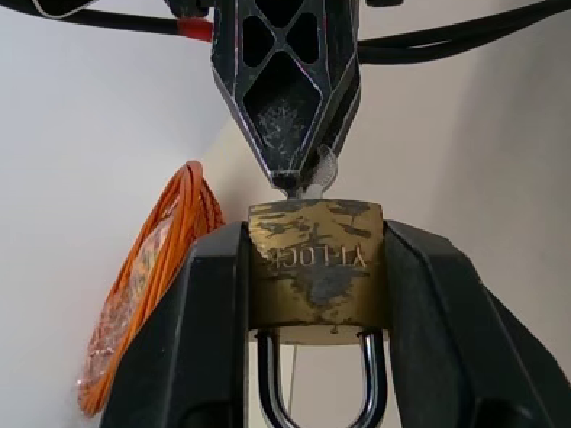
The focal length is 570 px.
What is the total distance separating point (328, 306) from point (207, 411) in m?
0.03

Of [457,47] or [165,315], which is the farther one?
[457,47]

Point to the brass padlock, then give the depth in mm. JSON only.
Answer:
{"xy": [313, 267], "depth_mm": 92}

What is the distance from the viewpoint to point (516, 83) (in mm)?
265

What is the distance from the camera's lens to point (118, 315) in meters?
0.63

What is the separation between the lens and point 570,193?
0.21 meters

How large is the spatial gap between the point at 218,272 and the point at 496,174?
0.20 meters

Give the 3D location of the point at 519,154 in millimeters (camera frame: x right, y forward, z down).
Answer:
(97, 243, -25)

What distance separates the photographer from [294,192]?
0.11 meters

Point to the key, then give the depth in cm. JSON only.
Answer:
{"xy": [325, 171], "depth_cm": 11.3}

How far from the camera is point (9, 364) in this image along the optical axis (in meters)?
0.62

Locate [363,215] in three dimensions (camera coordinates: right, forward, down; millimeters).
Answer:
(13, 97, 0)

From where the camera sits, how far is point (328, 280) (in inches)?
3.60

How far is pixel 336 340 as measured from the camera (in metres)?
0.10

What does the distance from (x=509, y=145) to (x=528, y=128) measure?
0.01 metres

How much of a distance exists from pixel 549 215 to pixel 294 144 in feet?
0.47

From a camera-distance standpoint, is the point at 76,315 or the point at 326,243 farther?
the point at 76,315

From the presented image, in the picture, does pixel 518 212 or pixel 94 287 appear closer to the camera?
pixel 518 212

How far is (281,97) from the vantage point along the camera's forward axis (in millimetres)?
113
